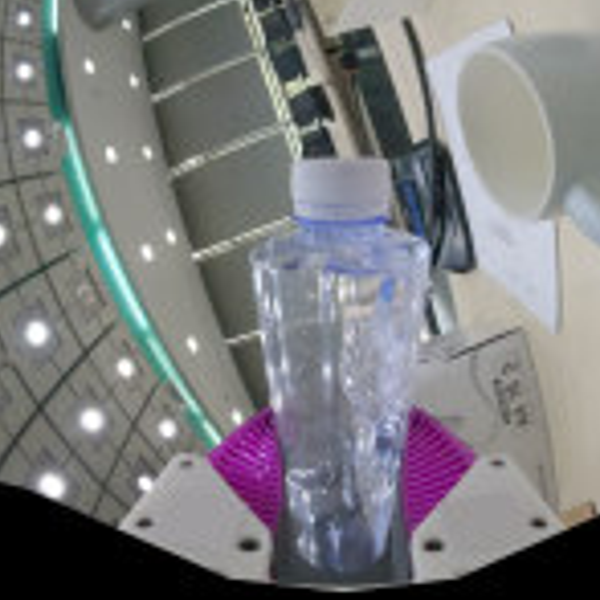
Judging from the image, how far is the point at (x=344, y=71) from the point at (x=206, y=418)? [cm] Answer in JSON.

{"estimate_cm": 383}

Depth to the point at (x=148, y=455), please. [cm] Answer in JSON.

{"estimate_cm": 271}

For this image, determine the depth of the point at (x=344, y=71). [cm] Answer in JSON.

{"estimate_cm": 144}

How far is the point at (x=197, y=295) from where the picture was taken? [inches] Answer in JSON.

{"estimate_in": 196}

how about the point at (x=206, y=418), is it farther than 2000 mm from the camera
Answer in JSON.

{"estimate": true}

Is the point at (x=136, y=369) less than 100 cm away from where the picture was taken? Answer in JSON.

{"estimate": false}

